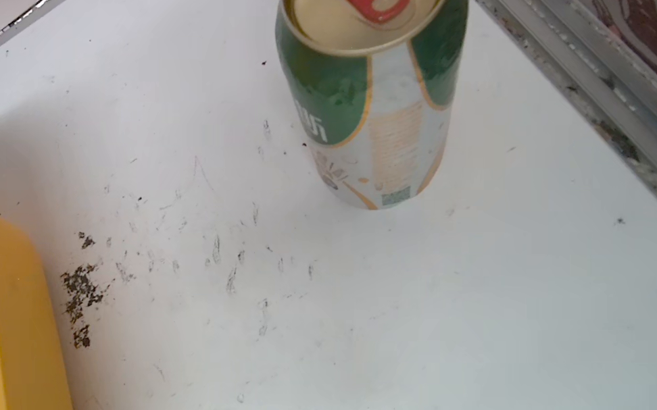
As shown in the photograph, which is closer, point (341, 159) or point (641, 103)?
point (341, 159)

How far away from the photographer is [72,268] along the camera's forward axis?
259 mm

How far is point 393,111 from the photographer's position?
0.531 feet

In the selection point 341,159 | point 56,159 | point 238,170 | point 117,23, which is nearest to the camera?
point 341,159

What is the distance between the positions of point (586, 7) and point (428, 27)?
233 mm

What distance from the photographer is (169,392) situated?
22.7 centimetres

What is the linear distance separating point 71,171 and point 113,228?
0.054 m

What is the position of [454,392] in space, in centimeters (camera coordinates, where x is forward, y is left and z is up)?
(21.4, -5.6, -8.1)

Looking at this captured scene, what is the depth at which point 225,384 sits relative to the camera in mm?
226

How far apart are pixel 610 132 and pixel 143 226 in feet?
0.868

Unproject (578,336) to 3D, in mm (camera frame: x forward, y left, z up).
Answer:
(217, -109, -55)

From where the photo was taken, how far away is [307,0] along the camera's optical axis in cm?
15.7

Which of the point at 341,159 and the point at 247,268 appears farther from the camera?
the point at 247,268

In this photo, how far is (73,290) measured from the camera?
0.254 m

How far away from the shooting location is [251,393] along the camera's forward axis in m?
0.223

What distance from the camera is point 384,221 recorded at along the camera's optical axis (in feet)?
0.808

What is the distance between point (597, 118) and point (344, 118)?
0.586ft

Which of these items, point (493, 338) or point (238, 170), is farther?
point (238, 170)

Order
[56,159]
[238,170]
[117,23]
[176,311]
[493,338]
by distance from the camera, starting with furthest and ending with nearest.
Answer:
[117,23] > [56,159] > [238,170] > [176,311] > [493,338]

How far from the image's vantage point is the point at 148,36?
1.028ft

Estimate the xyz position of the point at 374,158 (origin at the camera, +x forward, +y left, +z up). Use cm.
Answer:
(19.0, -1.7, 1.7)

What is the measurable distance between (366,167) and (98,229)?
17.5 centimetres

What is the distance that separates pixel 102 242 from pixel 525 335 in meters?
0.235
